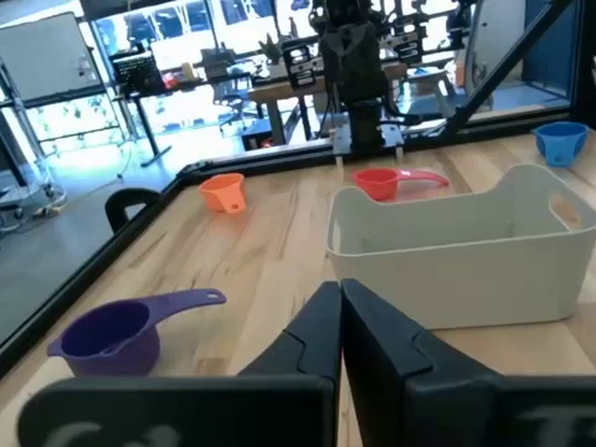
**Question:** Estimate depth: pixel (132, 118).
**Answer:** 353.2cm.

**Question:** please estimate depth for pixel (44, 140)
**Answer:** 359.4cm.

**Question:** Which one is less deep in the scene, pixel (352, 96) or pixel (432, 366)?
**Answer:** Pixel (432, 366).

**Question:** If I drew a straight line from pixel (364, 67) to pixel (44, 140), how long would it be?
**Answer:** 390.5cm.

